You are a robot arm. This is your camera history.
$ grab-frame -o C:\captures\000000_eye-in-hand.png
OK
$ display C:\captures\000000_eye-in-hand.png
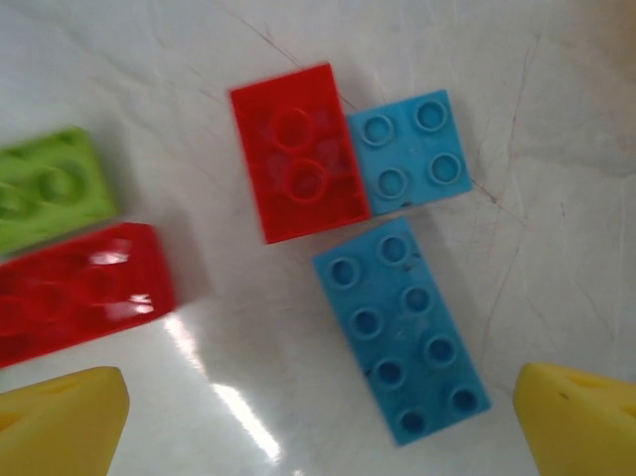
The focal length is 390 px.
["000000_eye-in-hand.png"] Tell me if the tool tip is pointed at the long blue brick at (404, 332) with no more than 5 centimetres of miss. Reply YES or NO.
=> YES.
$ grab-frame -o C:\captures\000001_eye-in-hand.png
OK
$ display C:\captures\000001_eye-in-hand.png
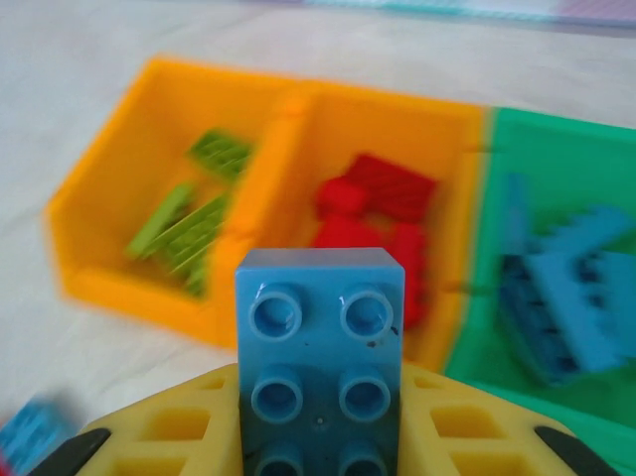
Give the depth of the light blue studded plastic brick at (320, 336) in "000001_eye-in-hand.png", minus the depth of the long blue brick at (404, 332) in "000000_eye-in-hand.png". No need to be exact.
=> -4 centimetres.
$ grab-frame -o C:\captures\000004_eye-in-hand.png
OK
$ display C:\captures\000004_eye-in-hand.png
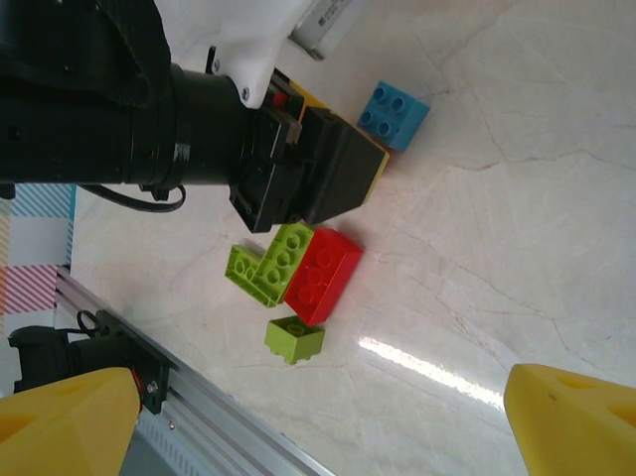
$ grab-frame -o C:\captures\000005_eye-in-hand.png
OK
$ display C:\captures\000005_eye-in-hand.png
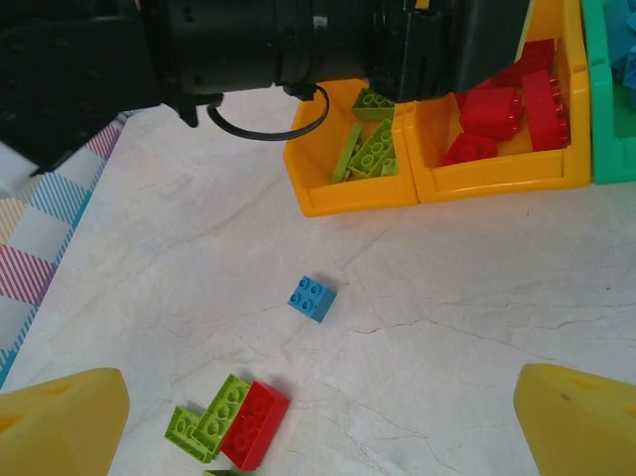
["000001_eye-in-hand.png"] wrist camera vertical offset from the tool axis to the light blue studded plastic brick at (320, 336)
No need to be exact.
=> Up by 2 centimetres.
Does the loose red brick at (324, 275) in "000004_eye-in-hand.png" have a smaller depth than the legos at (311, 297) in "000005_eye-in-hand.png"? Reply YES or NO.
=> YES.
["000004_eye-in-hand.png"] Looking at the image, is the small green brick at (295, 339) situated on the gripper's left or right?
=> Left.
